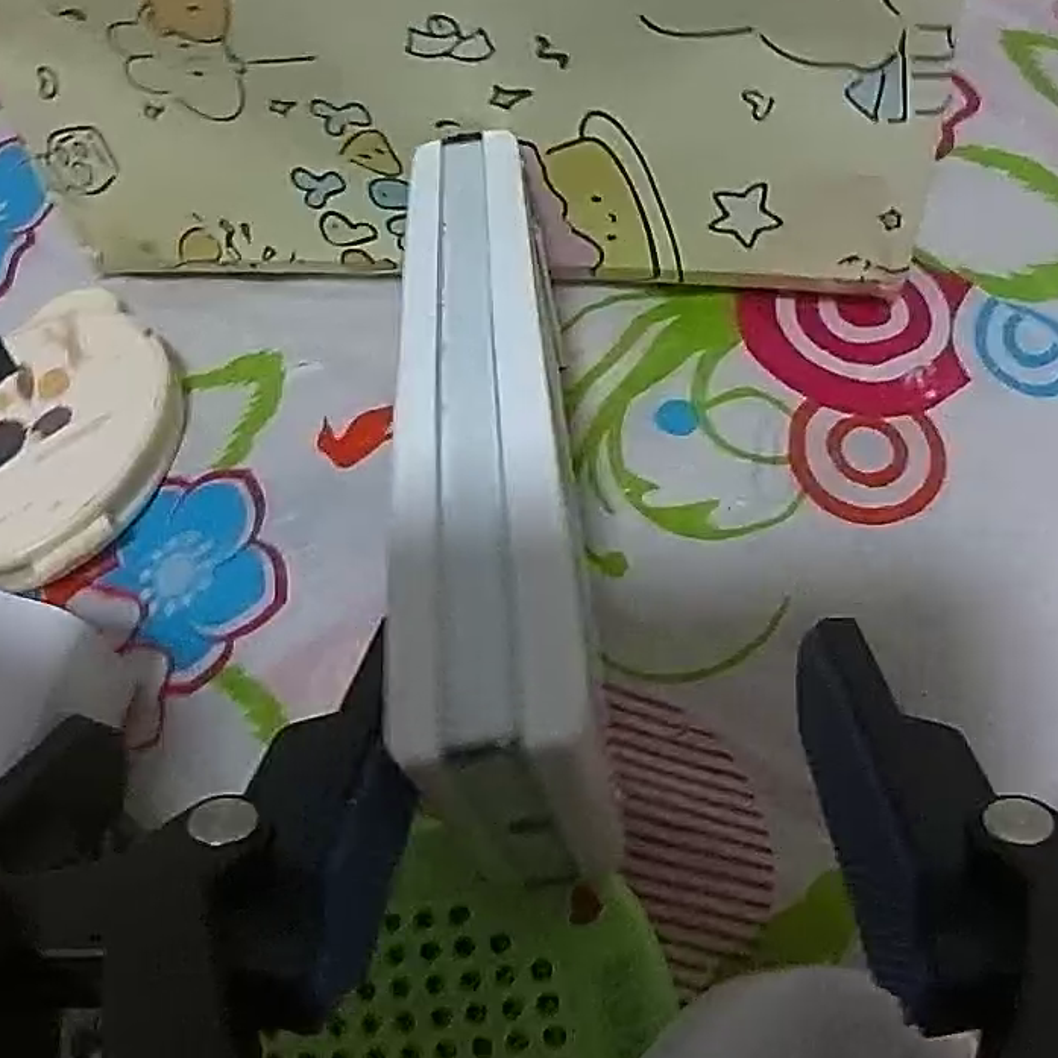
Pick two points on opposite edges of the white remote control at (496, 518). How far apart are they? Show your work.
Physical span ≈ 2.1 cm
Edge pixels: (388, 532), (578, 508)
Span in pixels = √((578 - 388)² + (532 - 508)²) = 192 px
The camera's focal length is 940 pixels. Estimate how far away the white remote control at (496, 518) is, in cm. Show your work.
Depth = focal length × physical span / span in pixels = 940 × 2.1 / 192 = 10.3 cm
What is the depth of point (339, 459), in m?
0.172
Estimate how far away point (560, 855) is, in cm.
10.3
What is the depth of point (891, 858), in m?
0.071
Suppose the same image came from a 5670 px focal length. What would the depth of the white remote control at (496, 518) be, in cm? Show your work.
Depth = focal length × physical span / span in pixels = 5670 × 2.1 / 192 = 62.0 cm
